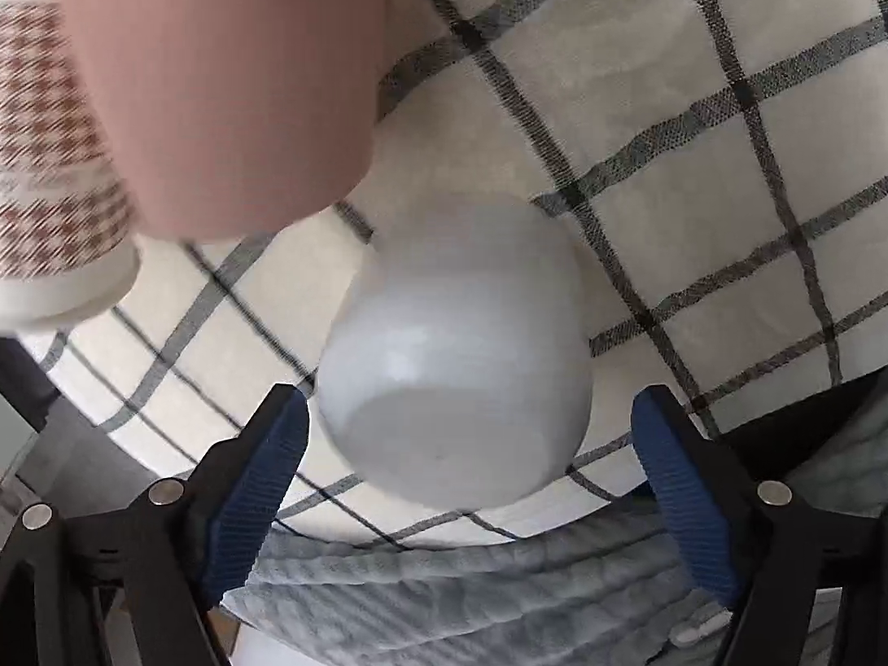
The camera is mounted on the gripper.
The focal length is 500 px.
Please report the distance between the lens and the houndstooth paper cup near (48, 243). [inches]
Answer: Roughly 4 inches.
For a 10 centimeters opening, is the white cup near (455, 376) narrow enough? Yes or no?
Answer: Yes.
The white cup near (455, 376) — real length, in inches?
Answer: Roughly 3 inches.
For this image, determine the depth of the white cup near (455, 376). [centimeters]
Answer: Roughly 9 centimeters.
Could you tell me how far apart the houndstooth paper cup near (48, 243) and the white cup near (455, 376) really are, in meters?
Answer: Roughly 0.11 meters.
